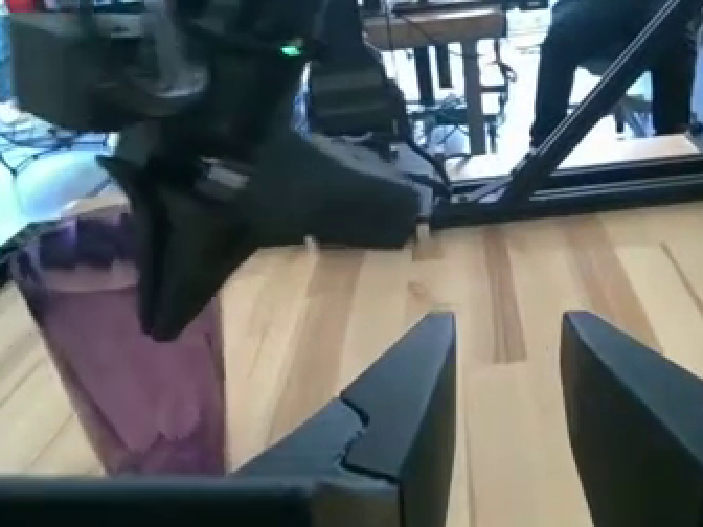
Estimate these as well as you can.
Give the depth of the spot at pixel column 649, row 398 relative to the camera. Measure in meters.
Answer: 0.071 meters
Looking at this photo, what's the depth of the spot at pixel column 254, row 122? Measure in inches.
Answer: 10.3 inches
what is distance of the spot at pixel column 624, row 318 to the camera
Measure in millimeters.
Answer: 475 millimeters
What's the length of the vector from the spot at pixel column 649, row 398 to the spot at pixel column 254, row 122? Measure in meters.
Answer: 0.215 meters
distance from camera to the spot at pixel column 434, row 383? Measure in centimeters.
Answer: 7.8 centimeters
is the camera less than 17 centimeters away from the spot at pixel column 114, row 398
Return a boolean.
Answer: false
